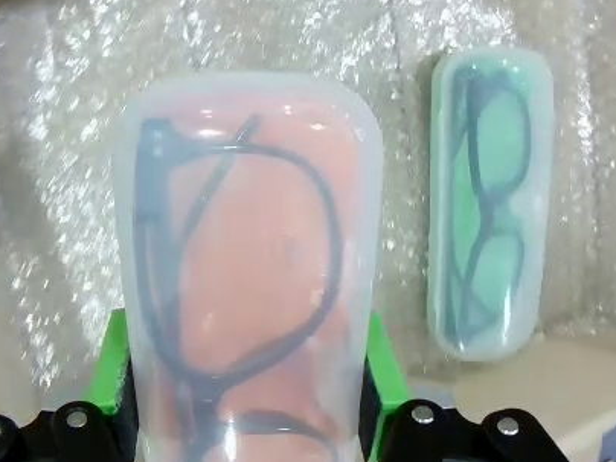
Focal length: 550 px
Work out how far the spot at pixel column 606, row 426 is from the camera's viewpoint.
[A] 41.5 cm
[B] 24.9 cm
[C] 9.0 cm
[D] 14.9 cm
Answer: B
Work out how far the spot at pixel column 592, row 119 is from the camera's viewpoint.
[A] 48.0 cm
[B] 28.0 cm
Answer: B
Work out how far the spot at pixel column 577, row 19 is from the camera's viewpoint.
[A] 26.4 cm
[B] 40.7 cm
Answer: A
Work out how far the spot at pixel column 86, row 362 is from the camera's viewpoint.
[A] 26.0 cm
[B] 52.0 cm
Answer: A
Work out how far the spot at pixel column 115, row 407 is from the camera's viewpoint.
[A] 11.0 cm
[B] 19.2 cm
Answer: A
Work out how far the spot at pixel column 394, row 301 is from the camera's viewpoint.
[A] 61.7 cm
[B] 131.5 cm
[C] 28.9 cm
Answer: C
